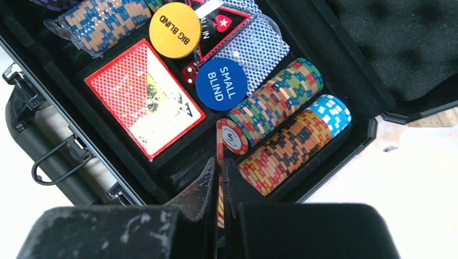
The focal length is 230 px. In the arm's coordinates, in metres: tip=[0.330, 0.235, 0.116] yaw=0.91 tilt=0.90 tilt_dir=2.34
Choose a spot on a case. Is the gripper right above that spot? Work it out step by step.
Case: at (56, 66)
Going straight down, the gripper lands at: (209, 153)
Gap right in the image ≈ -0.128 m
Gap up in the image ≈ 0.073 m
Image right, in the arm's axes = (cos(yaw), sin(yaw)) = (cos(0.91), sin(0.91)) = (0.614, 0.790)
Image up, in the arm's axes = (-sin(yaw), cos(yaw)) = (-0.790, 0.614)
Move = gap right * image right + gap up * image up = -0.128 * (0.614, 0.790) + 0.073 * (-0.790, 0.614) = (-0.136, -0.056) m
Goal = tip + move = (0.330, 0.235) + (-0.136, -0.056) = (0.194, 0.179) m
Distance to move = sqrt((-0.136)^2 + (-0.056)^2) = 0.147 m
Lined up (within 0.02 m)? 0.147 >= 0.02, so no
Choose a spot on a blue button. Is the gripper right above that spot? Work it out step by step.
Blue button: at (221, 81)
Going straight down, the gripper lands at: (209, 153)
Gap right in the image ≈ 0.008 m
Gap up in the image ≈ 0.067 m
Image right, in the arm's axes = (cos(yaw), sin(yaw)) = (cos(0.91), sin(0.91)) = (0.614, 0.790)
Image up, in the arm's axes = (-sin(yaw), cos(yaw)) = (-0.790, 0.614)
Move = gap right * image right + gap up * image up = 0.008 * (0.614, 0.790) + 0.067 * (-0.790, 0.614) = (-0.048, 0.047) m
Goal = tip + move = (0.330, 0.235) + (-0.048, 0.047) = (0.282, 0.282) m
Distance to move = sqrt((-0.048)^2 + 0.047^2) = 0.067 m
Lined up (within 0.02 m)? 0.067 >= 0.02, so no
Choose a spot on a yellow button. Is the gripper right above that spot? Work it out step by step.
Yellow button: at (175, 29)
Going straight down, the gripper lands at: (209, 153)
Gap right in the image ≈ -0.033 m
Gap up in the image ≈ 0.111 m
Image right, in the arm's axes = (cos(yaw), sin(yaw)) = (cos(0.91), sin(0.91)) = (0.614, 0.790)
Image up, in the arm's axes = (-sin(yaw), cos(yaw)) = (-0.790, 0.614)
Move = gap right * image right + gap up * image up = -0.033 * (0.614, 0.790) + 0.111 * (-0.790, 0.614) = (-0.108, 0.042) m
Goal = tip + move = (0.330, 0.235) + (-0.108, 0.042) = (0.222, 0.277) m
Distance to move = sqrt((-0.108)^2 + 0.042^2) = 0.116 m
Lined up (within 0.02 m)? 0.116 >= 0.02, so no
